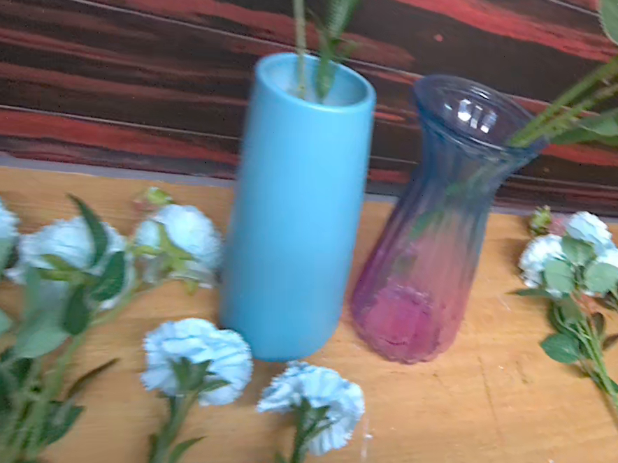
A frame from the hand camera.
In this image, the depth of pixel (232, 98) is roughly 515 mm.
The Euclidean distance from pixel (441, 354) to pixel (617, 186) measures 446 mm.
Between pixel (441, 354) and pixel (617, 186), the lens is nearest to pixel (441, 354).
The distance from the camera to pixel (342, 323) comes out to 437 mm.
Pixel (403, 253) lies at roughly 359 mm from the camera.
